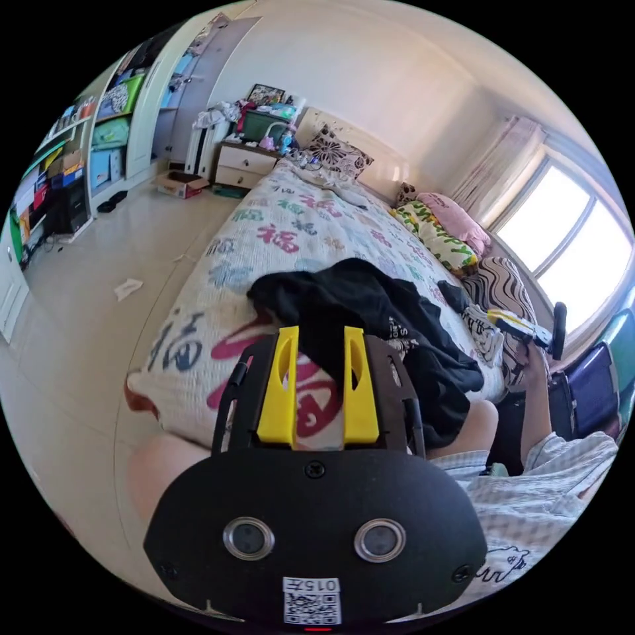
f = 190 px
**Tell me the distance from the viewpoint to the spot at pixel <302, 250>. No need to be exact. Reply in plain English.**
43 centimeters, roughly.

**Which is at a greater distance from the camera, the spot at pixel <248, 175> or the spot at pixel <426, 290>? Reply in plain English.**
The farther one is the spot at pixel <248, 175>.

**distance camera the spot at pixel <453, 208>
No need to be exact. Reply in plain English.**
Its depth is about 120 centimeters.

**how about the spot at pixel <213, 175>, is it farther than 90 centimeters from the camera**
Yes

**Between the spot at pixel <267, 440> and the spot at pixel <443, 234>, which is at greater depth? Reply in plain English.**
The spot at pixel <443, 234> is farther.

